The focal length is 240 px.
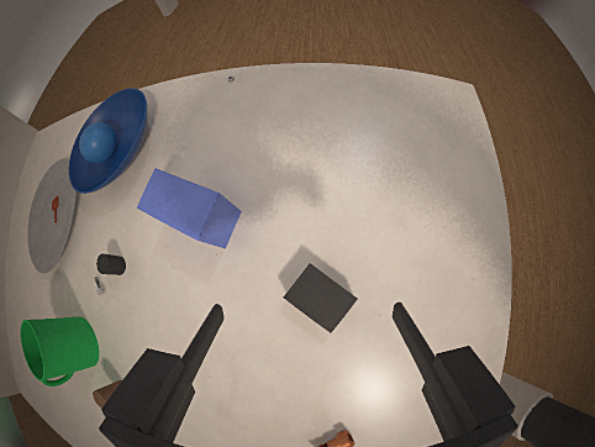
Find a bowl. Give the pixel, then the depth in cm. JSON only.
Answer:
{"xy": [126, 127], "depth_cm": 32.2}

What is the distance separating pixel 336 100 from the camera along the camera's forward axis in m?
0.30

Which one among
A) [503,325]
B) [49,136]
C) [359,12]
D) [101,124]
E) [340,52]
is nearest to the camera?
[503,325]

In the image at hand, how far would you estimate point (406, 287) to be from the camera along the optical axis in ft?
0.79

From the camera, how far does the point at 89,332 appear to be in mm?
249

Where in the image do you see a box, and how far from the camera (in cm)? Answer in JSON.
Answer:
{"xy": [189, 208], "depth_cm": 20.8}

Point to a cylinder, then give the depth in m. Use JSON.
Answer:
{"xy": [111, 264], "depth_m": 0.247}

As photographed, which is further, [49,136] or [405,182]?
[49,136]

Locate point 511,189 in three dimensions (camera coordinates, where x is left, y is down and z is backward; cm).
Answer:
(-135.0, -20.9, -109.7)

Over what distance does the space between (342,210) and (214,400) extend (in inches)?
11.01

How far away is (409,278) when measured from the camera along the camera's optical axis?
0.796 ft

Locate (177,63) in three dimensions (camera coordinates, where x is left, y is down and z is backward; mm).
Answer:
(1010, -1321, -1536)

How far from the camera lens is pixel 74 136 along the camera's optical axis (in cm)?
34.9

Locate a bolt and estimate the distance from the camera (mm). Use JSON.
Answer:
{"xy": [335, 443], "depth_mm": 192}

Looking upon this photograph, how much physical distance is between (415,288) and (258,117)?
28.6 centimetres

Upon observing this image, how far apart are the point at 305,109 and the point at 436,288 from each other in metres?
0.28

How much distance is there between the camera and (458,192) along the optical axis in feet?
0.84

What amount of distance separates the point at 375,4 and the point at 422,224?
2.51m

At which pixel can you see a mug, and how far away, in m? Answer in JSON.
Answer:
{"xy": [69, 342], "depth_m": 0.202}

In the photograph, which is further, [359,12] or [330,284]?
[359,12]

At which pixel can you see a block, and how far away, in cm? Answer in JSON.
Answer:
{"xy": [320, 298], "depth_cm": 21.8}

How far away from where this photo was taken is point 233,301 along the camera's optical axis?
0.834 ft

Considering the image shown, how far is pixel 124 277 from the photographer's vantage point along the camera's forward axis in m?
0.27
